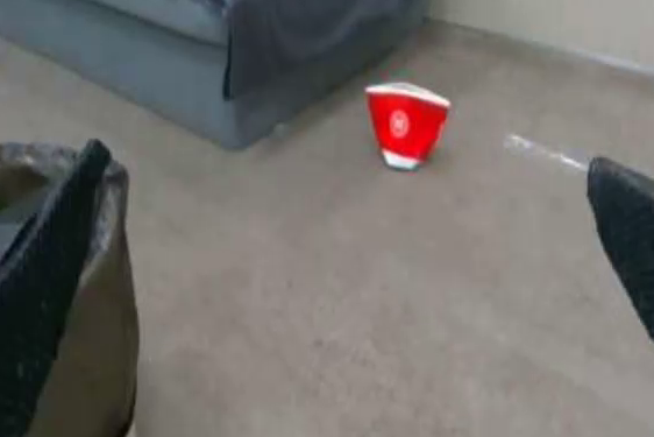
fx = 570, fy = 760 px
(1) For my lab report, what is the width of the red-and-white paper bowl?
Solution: about 12.9 centimetres
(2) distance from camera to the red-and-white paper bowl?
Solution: about 101.7 centimetres
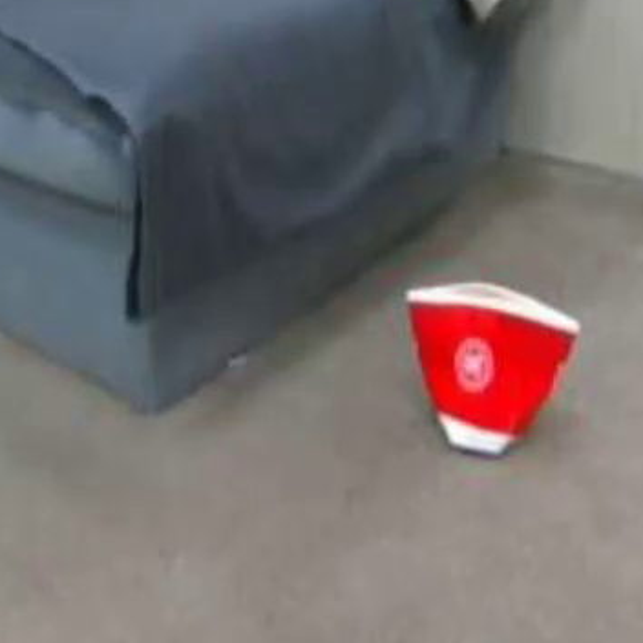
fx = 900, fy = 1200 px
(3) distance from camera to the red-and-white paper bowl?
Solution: about 80.1 centimetres
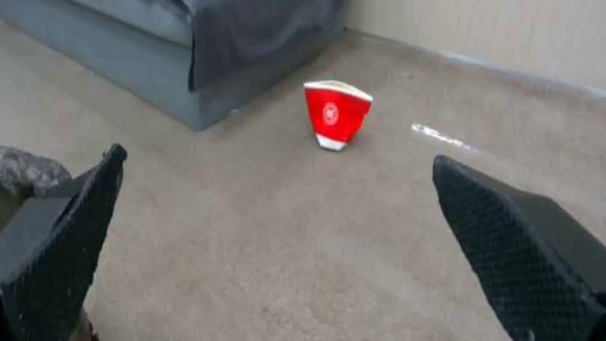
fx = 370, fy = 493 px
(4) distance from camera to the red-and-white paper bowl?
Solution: about 80.3 centimetres
